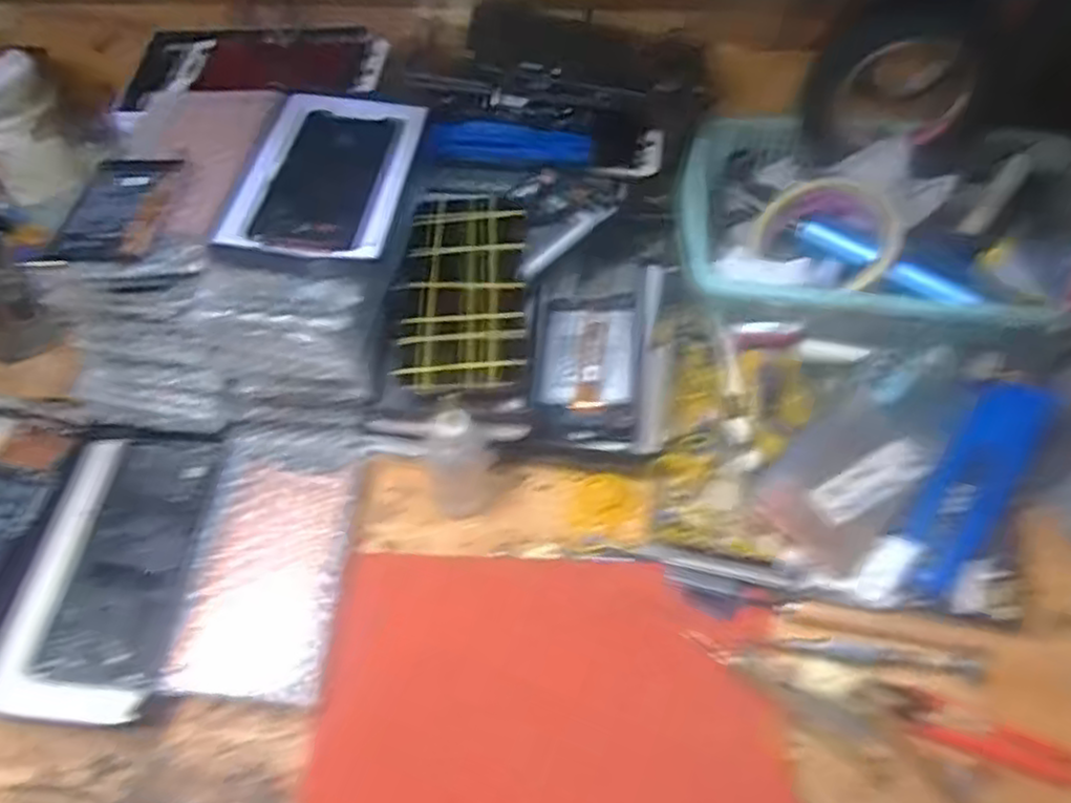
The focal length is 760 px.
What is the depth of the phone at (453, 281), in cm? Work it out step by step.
Edges: (460, 193), (460, 389)
Real span parallel to the image plane ≈ 12.6 cm
Apparent span = 389 − 193 = 196 px
Depth = focal length × real span / apparent span = 760 × 12.6 / 196 = 48.9 cm
